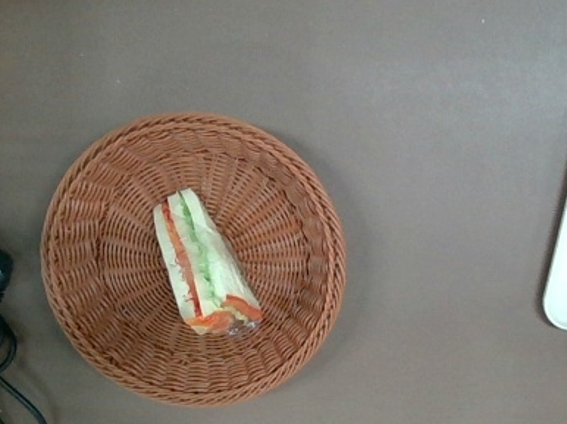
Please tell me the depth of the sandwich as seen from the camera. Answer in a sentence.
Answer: From the viewpoint of this photo, the sandwich is 509 mm away.
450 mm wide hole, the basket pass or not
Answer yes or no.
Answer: yes
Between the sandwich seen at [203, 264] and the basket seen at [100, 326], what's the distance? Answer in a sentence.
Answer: The 3D distance between the sandwich and the basket comes to 143 mm.
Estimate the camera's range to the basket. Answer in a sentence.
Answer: Along the camera's viewing axis, the basket is 565 mm out.
